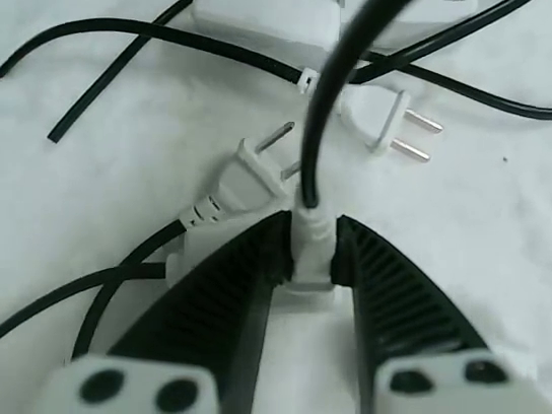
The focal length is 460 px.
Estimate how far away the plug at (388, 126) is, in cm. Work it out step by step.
Physical span ≈ 2.3 cm
Edge pixels: (383, 152), (395, 92)
Apparent span = sqrt((395 - 383)^2 + (152 - 92)^2) = 61 px
Distance = focal length * physical span / apparent span = 460 * 2.3 / 61 = 17.3 cm
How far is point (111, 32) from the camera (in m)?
0.189
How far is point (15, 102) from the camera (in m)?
0.182
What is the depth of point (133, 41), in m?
0.184
